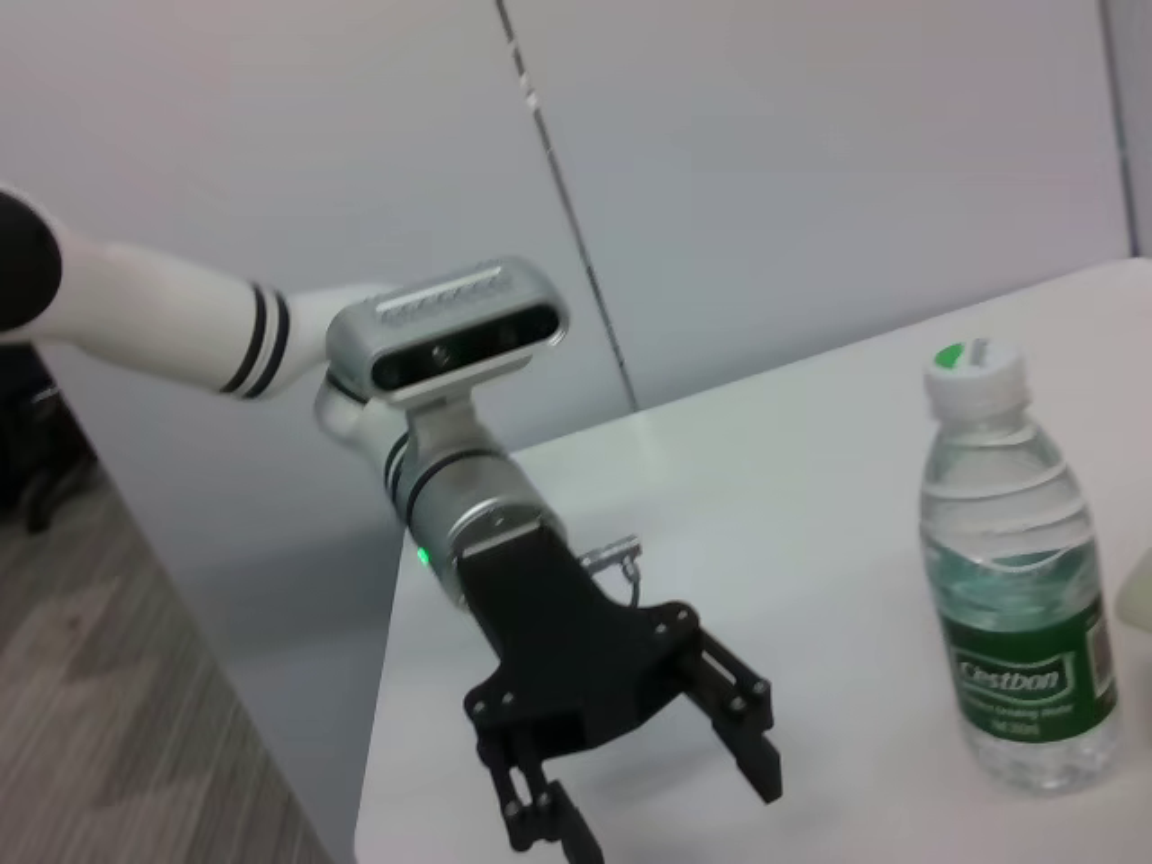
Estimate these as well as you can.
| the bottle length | 0.179 m. |
